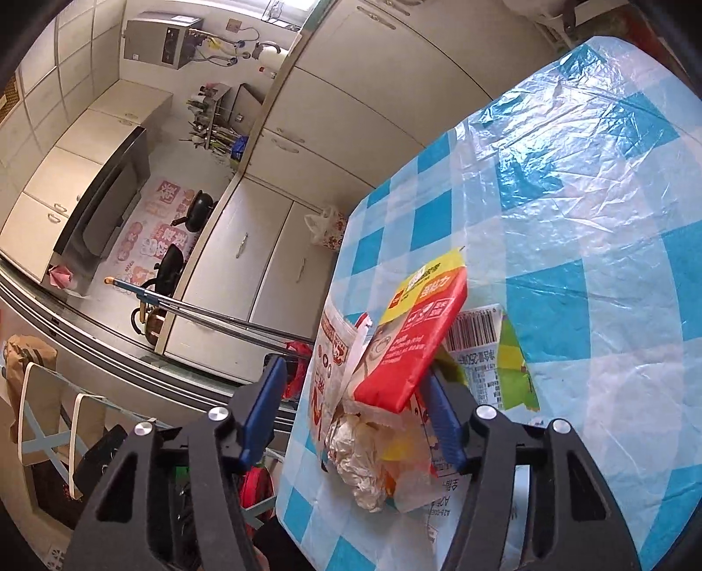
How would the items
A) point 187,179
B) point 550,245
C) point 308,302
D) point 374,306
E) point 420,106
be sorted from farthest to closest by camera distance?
point 187,179
point 308,302
point 420,106
point 374,306
point 550,245

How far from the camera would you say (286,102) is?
88.6 cm

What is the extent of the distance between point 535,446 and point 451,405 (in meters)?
0.034

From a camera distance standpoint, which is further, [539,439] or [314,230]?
[314,230]

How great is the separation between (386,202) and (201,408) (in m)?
0.639

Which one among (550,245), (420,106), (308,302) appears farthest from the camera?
(308,302)

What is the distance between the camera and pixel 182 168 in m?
1.597

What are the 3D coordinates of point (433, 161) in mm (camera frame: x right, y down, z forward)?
(100, -161, 289)

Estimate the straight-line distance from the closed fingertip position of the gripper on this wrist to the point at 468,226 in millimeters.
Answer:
158

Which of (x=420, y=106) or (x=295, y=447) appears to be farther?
(x=420, y=106)

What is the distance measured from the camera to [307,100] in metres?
0.871

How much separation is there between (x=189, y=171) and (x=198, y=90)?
63.9cm

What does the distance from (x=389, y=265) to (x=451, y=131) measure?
189 millimetres

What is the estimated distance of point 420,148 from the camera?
100.6 cm

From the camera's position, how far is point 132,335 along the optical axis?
4.027ft

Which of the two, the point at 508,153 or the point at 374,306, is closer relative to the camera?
the point at 508,153

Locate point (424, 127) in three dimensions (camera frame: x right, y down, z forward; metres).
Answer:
(0.292, -0.663, 0.899)

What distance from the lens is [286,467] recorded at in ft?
1.011

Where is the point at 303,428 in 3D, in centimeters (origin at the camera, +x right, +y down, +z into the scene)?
(-6.1, 17.2, 31.4)

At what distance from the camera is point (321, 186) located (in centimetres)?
134.5

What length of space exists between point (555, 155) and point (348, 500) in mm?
337

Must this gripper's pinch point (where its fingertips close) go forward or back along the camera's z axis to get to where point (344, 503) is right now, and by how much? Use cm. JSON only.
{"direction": "forward", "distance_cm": 6.6}

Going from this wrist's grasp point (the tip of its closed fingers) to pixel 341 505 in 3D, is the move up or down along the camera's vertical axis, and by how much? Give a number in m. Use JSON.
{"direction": "down", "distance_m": 0.162}

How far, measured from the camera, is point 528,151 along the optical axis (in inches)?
6.45

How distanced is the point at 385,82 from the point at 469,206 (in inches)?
34.12

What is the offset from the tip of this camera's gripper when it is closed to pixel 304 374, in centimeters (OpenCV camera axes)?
(-15.4, 22.4, 72.3)

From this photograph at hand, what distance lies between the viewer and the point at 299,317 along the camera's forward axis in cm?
132.7
